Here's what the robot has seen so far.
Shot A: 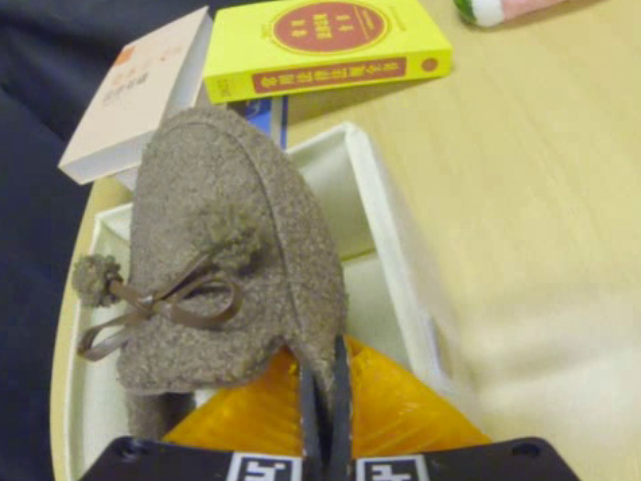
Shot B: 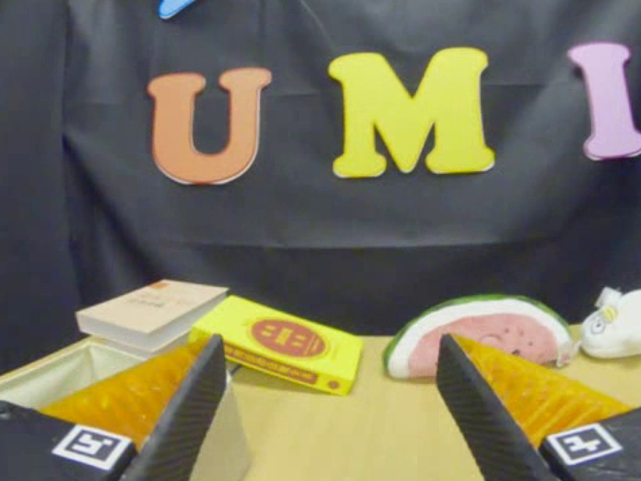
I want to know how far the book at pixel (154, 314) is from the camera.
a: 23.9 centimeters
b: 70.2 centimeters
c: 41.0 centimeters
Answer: b
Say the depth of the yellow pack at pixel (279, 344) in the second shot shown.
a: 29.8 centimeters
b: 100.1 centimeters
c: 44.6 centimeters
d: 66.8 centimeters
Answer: d
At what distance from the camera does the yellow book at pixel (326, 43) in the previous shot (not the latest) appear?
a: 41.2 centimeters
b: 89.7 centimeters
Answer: a
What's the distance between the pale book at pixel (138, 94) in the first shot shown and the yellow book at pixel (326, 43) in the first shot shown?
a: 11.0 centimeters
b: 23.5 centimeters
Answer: b
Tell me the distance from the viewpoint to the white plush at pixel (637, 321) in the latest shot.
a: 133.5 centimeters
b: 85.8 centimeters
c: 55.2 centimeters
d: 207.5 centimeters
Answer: c
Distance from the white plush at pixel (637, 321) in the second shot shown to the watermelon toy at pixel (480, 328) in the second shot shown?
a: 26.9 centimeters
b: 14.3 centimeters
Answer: a
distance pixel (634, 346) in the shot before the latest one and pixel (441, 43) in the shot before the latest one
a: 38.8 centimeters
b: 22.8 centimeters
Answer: a
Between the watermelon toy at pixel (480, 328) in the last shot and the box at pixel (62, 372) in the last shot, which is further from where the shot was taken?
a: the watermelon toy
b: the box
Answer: a
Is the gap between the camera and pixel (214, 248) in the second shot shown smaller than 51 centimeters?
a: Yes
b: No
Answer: b
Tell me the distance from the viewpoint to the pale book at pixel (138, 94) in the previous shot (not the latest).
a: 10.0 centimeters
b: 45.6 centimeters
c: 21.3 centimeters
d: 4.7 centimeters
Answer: b
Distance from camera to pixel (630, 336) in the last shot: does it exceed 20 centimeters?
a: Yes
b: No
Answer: a
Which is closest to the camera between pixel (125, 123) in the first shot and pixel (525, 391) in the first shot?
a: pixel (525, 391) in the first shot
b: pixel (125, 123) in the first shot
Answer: a
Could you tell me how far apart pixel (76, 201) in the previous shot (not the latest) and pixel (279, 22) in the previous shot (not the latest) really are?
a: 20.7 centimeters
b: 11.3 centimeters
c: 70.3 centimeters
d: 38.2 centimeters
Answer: c
